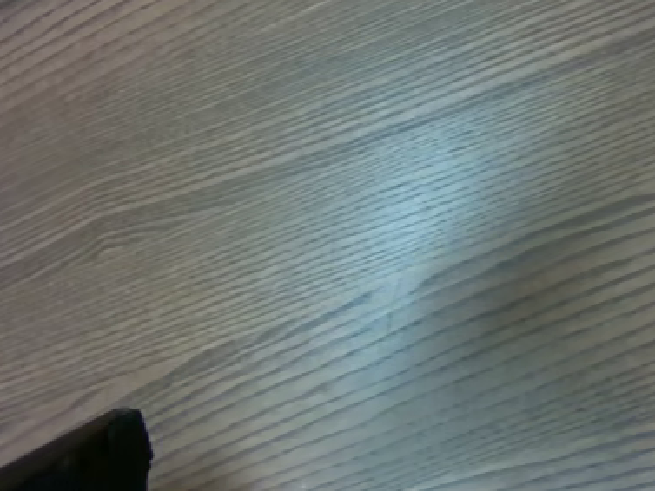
Which is closer to where the photo was taken from, the surface at <501, 150> or the surface at <68, 155>?
1. the surface at <501, 150>
2. the surface at <68, 155>
Answer: 1.
I'd like the distance from the camera to the surface at <393, 438>.
1. 5.8 in
2. 8.8 in
3. 13.3 in
Answer: 3.
The surface at <58, 231> or the surface at <346, 217>, farther from camera?
1. the surface at <58, 231>
2. the surface at <346, 217>
Answer: 1.
What is the Euclidean distance between the surface at <68, 155> and the surface at <58, 231>?
1. 0.9 in
2. 0.4 in
3. 2.0 in
Answer: 3.
Let me know the depth of the surface at <334, 2>.
1. 13.2 in
2. 27.3 in
Answer: 1.
Depth reading at the surface at <353, 321>?
1. 8.3 in
2. 13.4 in
Answer: 2.
